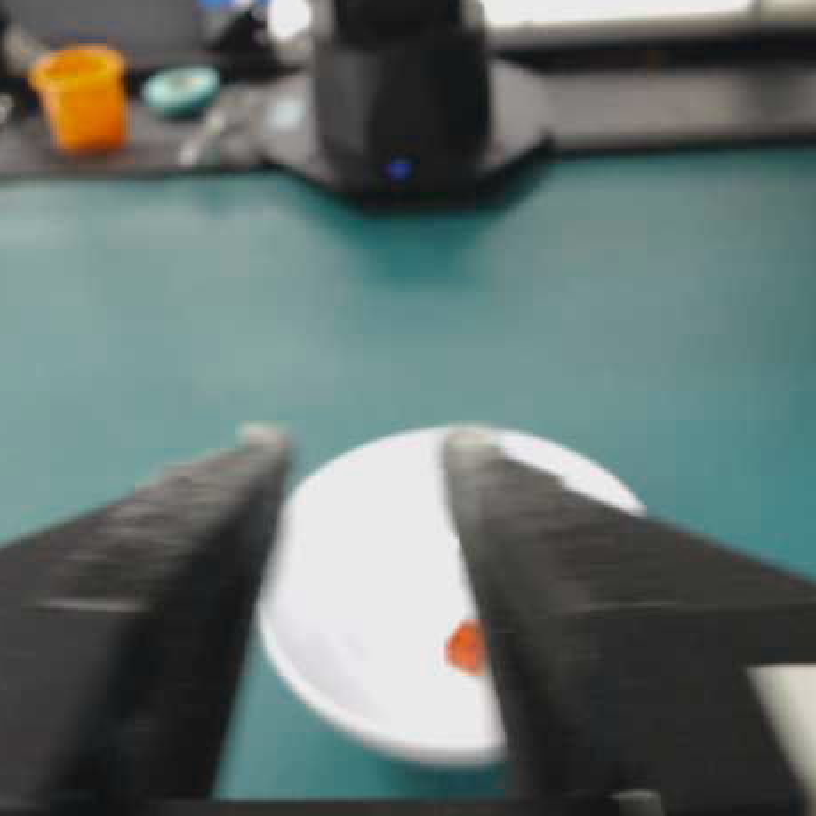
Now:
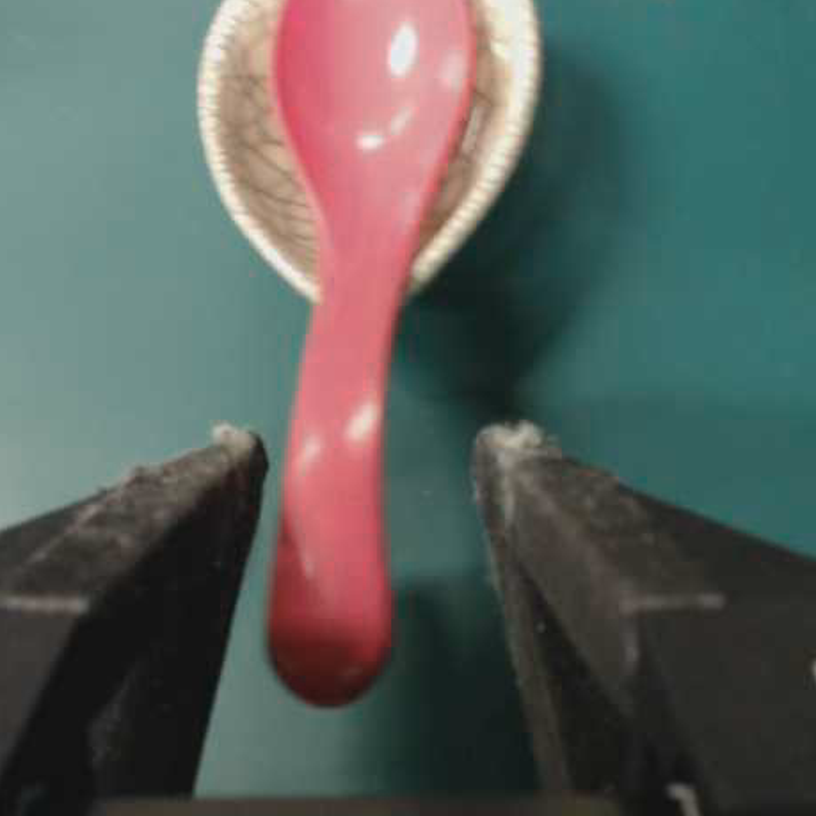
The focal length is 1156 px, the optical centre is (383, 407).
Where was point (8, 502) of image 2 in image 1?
out of view
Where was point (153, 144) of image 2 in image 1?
out of view
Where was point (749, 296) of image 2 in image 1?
out of view
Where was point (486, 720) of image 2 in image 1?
out of view
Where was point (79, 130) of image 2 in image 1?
out of view
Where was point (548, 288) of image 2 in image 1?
out of view
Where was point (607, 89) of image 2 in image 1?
out of view
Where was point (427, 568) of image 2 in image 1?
out of view
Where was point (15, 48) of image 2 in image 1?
out of view
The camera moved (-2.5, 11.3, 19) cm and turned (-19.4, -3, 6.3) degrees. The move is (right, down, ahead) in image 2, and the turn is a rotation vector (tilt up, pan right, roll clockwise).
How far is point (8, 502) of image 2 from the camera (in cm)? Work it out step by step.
Match in image 1: out of view, so can't triangulate
Depth by eye ≈ 21.2 cm
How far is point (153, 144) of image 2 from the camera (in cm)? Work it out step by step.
Match in image 1: out of view, so can't triangulate
Depth by eye ≈ 25.0 cm
